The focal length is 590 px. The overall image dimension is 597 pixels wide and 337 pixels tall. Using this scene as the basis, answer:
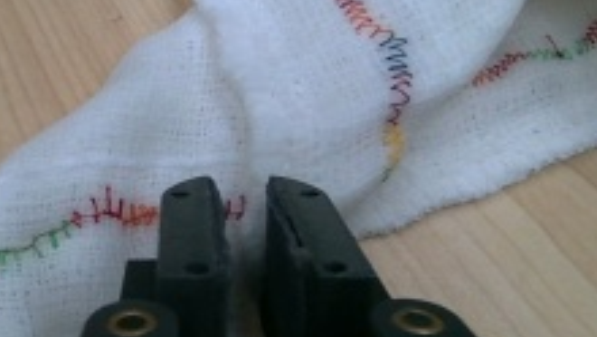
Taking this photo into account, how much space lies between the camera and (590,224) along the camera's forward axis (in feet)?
0.469

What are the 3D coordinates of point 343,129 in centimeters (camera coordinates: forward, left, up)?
(10.2, -0.7, 0.7)

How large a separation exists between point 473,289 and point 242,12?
7.3 centimetres

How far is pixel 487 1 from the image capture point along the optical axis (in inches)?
5.02

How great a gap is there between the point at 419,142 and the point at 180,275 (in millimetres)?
80

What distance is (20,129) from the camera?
4.60 inches

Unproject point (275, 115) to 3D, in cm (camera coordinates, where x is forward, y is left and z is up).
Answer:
(9.8, 0.4, 0.9)

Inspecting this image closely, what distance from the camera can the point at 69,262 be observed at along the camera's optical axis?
0.261 ft

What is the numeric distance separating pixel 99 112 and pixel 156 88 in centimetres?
1.1

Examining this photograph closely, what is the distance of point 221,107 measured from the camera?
100mm

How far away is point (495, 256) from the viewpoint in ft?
0.436

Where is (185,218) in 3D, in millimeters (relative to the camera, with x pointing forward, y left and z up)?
(80, 16, -7)

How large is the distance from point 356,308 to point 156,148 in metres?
0.041

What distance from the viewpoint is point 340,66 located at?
4.22 inches

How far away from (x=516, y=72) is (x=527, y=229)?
3.9 centimetres

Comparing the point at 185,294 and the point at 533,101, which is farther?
the point at 533,101

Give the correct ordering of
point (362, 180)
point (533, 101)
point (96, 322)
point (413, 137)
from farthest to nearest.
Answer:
point (533, 101)
point (413, 137)
point (362, 180)
point (96, 322)

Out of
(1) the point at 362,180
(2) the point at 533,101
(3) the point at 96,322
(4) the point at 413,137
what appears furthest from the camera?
(2) the point at 533,101

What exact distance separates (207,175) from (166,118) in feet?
0.038

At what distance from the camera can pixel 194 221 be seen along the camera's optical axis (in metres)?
0.080

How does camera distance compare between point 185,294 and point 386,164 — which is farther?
point 386,164

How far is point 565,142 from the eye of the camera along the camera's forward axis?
150 mm
